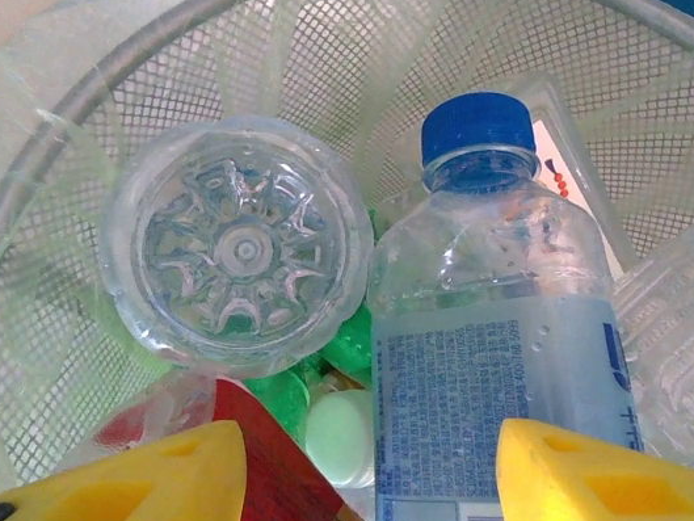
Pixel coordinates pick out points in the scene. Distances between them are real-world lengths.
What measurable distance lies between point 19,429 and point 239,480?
2.60 inches

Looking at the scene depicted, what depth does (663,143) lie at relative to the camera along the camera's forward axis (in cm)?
18.9

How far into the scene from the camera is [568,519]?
62 mm

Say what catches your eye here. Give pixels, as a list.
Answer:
- blue-capped bottle [499, 295]

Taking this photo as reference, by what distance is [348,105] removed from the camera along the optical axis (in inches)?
8.67

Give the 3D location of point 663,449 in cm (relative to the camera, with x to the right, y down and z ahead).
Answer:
(10.6, 6.4, 16.9)

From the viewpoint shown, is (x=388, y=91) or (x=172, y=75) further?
(x=388, y=91)

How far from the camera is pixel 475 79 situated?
203 millimetres

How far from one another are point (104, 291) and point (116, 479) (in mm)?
96

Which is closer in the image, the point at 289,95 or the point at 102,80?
the point at 102,80

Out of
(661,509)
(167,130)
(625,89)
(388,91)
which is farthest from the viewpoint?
(388,91)

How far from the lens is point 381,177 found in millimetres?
272

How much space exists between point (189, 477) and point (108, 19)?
0.12 metres

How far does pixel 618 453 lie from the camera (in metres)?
0.07

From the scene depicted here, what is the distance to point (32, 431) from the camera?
12.5 centimetres

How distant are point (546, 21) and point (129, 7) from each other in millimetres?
134

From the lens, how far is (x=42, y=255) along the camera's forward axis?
134 mm

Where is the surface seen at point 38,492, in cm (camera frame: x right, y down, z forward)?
(-4.0, 3.0, 6.8)
